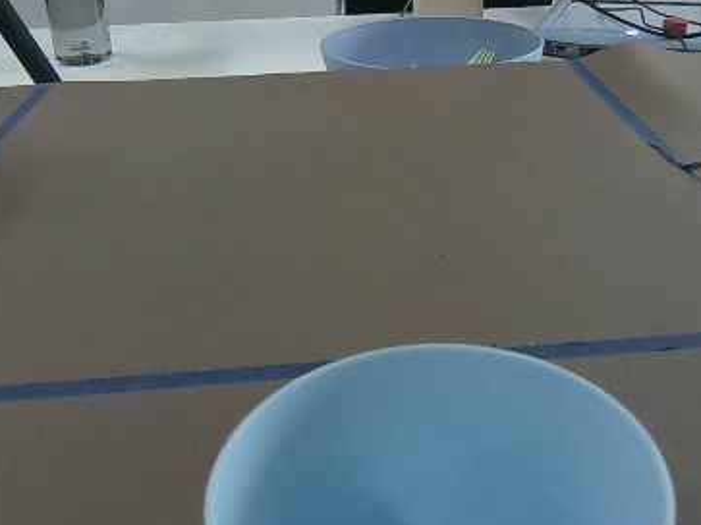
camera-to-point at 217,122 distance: 588 mm
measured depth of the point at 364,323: 360 mm
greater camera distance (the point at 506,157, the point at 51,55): the point at 51,55
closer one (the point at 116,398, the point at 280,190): the point at 116,398
